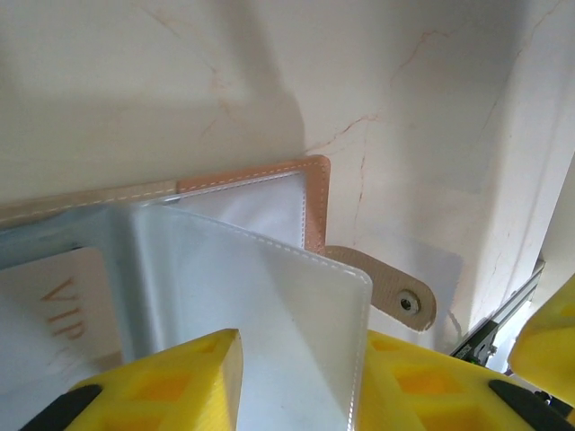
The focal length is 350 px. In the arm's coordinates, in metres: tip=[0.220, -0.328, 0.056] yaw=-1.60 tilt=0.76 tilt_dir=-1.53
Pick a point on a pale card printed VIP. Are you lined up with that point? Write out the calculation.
Pale card printed VIP: pixel (63, 310)
Going straight down, the gripper lands at: (293, 346)
Gap right in the picture ~ -0.044 m
Gap up in the picture ~ 0.018 m
Picture right, in the arm's axes = (cos(yaw), sin(yaw)) = (cos(-1.60), sin(-1.60)) = (-0.029, -1.000)
Picture up, in the arm's axes = (-sin(yaw), cos(yaw)) = (1.000, -0.029)
Move = gap right * picture right + gap up * picture up = -0.044 * (-0.029, -1.000) + 0.018 * (1.000, -0.029) = (0.019, 0.043) m
Target = tip + move = (0.220, -0.328) + (0.019, 0.043) = (0.239, -0.285) m
Distance to move = sqrt(0.019**2 + 0.043**2) = 0.047 m
Lined up (within 0.02 m)? 0.047 >= 0.02, so no
